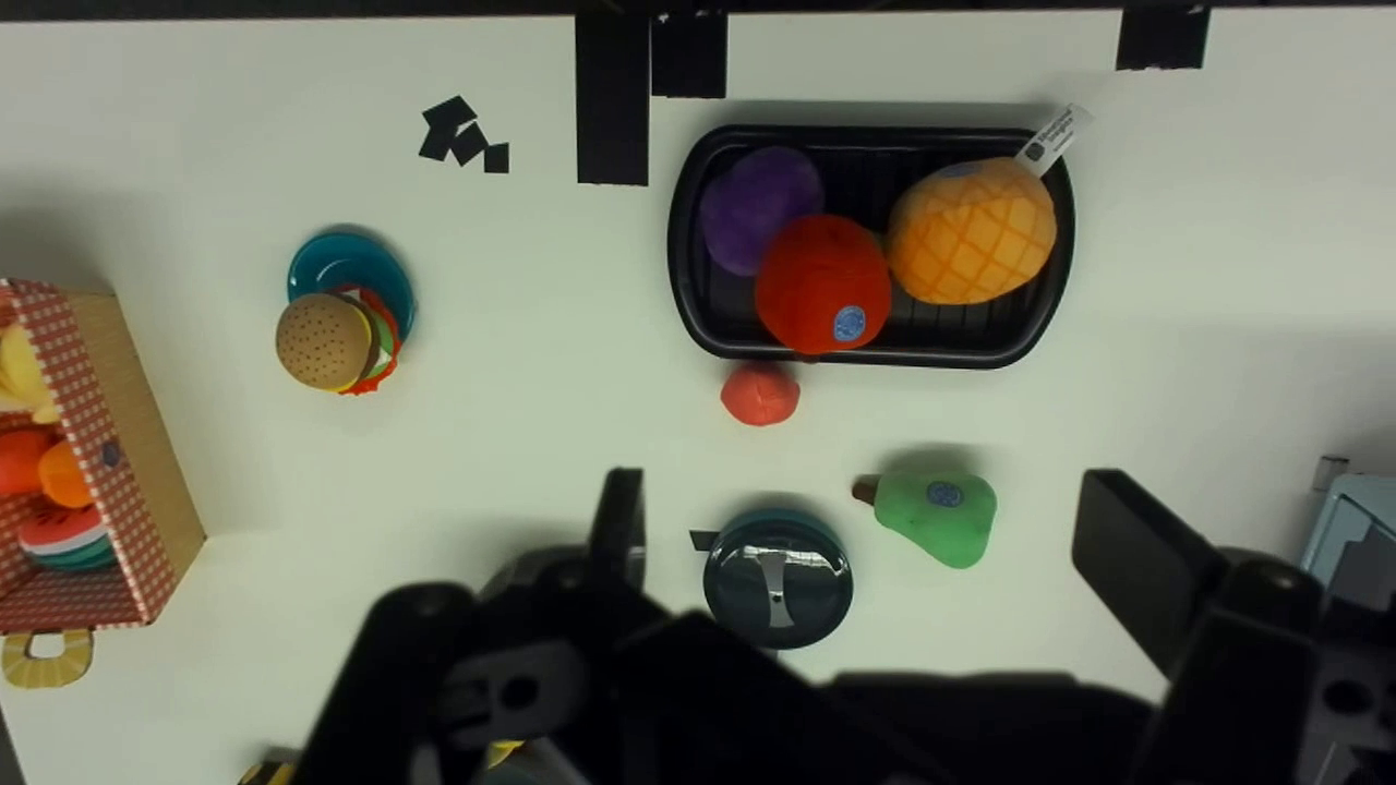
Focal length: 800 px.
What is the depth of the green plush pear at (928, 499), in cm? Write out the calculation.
Physical size ≈ 7.8 cm
Opposite edges: (889, 474), (988, 537)
Apparent size = sqrt((988 - 889)^2 + (537 - 474)^2) = 117 px
Distance = focal length * physical size / apparent size = 800 * 7.8 / 117 = 53.3 cm
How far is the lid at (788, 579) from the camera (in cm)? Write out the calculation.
Physical size ≈ 11.2 cm
Opposite edges: (703, 579), (852, 579)
Apparent size = 852 - 703 = 149 px
Distance = focal length * physical size / apparent size = 800 * 11.2 / 149 = 60.1 cm
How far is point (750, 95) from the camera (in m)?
0.521
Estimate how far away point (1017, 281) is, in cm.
47.4
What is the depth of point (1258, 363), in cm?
53.8
